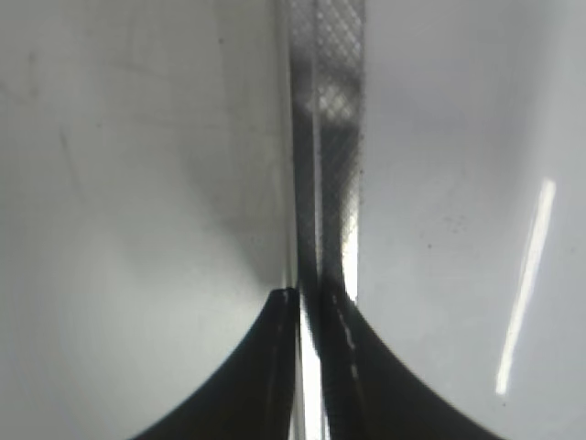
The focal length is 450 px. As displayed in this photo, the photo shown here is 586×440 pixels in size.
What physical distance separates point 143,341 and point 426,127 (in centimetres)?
9.5

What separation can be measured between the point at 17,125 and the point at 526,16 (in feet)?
0.369

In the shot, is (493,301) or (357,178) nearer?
(357,178)

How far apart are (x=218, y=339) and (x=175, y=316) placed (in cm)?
1.5

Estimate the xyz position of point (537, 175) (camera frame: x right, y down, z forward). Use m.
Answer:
(0.063, -0.008, 0.117)

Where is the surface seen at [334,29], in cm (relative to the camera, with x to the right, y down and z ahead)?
(0.8, -3.5, 9.1)

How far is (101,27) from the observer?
9.3 cm

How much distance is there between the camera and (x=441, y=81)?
0.323ft

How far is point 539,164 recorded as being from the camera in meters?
0.114

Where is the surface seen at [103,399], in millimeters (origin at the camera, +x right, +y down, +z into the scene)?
(-56, 58, 135)

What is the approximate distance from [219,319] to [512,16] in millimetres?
104

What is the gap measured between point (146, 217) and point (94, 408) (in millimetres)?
67

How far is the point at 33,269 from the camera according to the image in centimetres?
11.4

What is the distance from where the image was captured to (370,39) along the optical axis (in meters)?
0.093

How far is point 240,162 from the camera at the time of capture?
0.349 feet

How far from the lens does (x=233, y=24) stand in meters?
0.091

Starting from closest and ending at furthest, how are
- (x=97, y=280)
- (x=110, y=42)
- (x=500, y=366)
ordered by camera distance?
(x=110, y=42) → (x=97, y=280) → (x=500, y=366)

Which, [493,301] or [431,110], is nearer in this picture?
[431,110]

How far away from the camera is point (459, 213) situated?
0.121m

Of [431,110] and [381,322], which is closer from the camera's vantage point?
[431,110]

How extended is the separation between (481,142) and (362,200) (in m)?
0.031

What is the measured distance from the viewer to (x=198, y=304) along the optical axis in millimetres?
125

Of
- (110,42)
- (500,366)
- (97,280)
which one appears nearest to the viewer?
(110,42)
